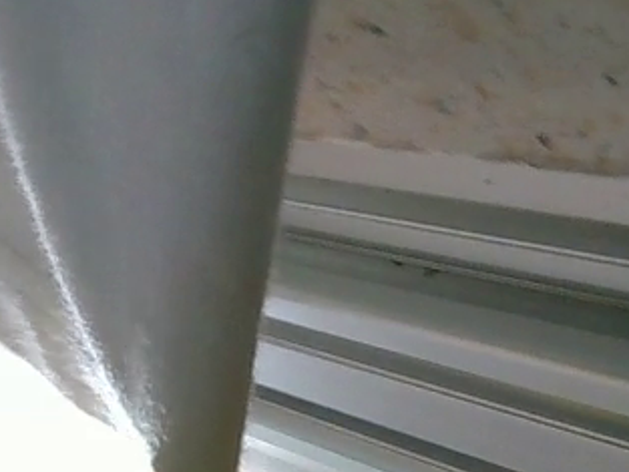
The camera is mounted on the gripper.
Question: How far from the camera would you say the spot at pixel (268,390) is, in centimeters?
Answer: 21.3 centimeters

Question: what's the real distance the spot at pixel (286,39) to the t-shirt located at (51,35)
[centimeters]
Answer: 4.6 centimeters

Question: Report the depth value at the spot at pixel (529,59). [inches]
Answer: 4.5 inches

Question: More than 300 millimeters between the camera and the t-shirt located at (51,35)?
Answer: no

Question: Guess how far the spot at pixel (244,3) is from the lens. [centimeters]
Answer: 12.3 centimeters

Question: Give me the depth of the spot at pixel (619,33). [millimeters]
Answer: 106 millimeters

